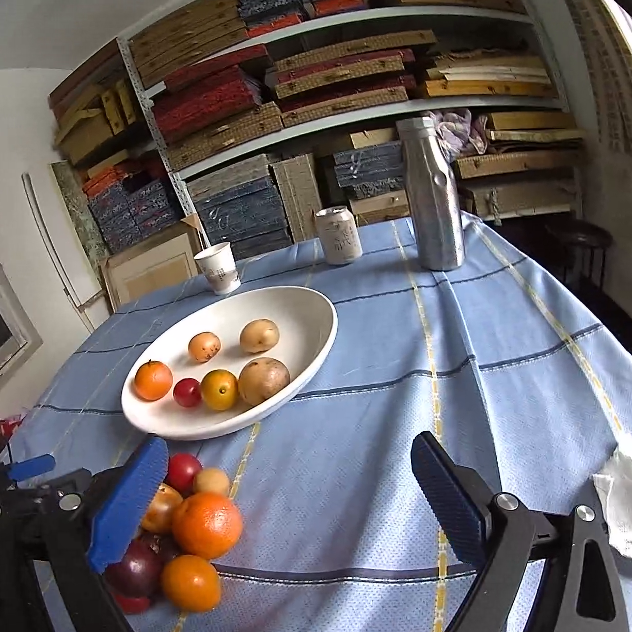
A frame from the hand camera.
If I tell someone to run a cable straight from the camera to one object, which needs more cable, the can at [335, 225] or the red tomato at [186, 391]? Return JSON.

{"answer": "the can"}

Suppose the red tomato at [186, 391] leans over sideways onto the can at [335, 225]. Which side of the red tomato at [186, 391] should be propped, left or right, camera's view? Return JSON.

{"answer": "right"}

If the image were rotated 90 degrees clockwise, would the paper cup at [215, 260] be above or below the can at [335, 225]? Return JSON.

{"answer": "above"}

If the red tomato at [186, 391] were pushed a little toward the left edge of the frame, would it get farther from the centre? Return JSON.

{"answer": "yes"}

